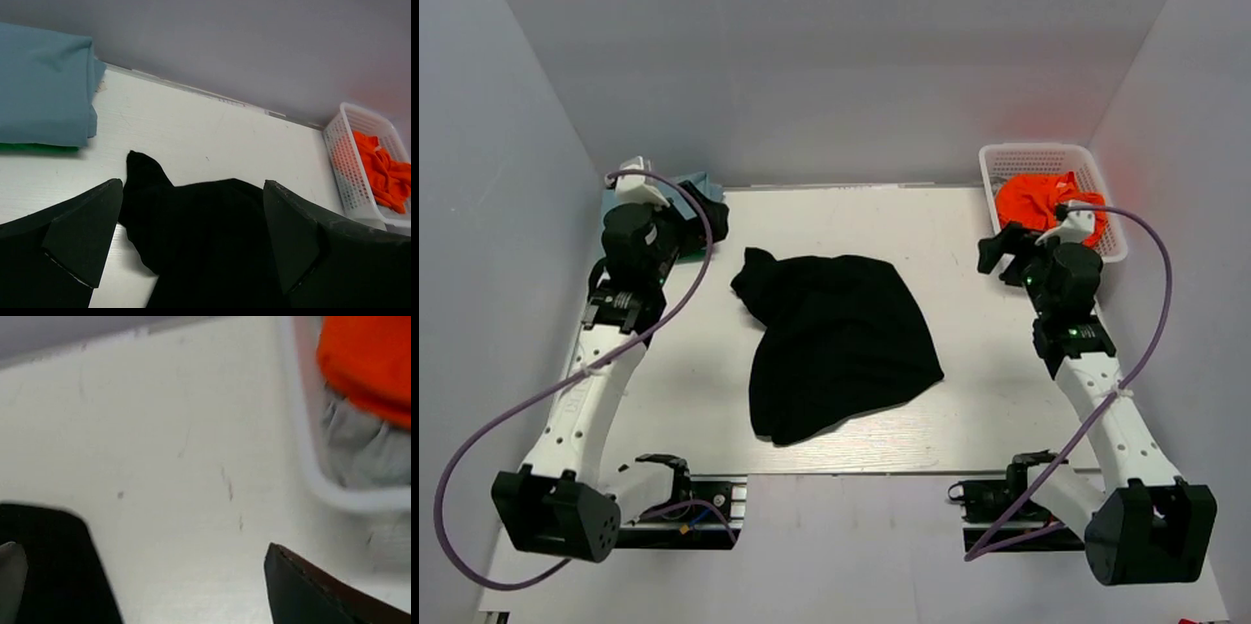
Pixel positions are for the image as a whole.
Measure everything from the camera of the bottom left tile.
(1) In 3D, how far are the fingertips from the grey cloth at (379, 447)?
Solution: 11.0 inches
